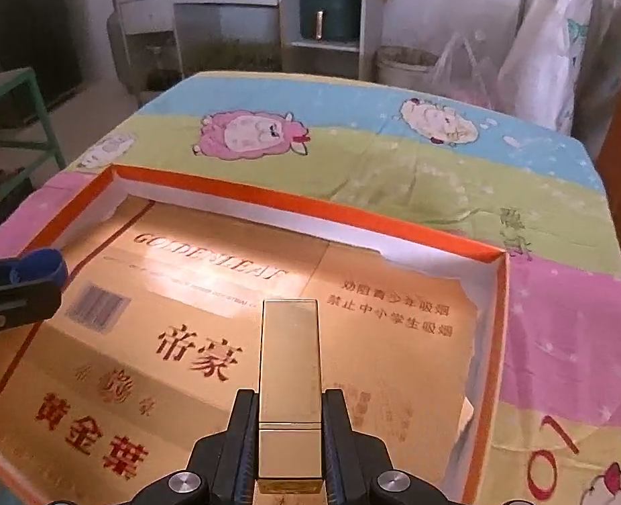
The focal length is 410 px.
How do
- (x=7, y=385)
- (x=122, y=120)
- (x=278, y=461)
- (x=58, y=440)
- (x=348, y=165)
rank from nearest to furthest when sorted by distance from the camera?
(x=278, y=461) < (x=58, y=440) < (x=7, y=385) < (x=348, y=165) < (x=122, y=120)

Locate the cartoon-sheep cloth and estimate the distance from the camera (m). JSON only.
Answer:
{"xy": [556, 319], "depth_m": 0.237}

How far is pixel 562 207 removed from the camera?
0.33m

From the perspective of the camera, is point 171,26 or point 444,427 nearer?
point 444,427

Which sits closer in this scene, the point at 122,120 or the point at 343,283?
the point at 343,283

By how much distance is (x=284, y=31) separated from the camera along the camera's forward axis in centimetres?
150.7

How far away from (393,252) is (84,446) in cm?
21.5

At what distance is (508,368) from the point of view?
21.2 centimetres

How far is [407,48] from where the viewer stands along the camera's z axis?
1.75m

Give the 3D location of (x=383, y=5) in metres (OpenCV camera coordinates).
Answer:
(0.337, -1.117, 1.609)

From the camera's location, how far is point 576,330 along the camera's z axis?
230 millimetres

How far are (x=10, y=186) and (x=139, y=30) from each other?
934mm

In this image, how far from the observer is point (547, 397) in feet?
0.65

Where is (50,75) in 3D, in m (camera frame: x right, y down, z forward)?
(-1.646, -1.195, 2.117)

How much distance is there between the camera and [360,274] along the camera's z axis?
0.839 feet

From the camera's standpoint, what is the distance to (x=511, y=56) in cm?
122.4

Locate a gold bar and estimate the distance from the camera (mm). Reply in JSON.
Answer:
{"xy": [289, 373], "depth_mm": 117}

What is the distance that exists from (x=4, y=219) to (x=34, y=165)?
257 millimetres

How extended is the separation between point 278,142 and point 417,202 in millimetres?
148
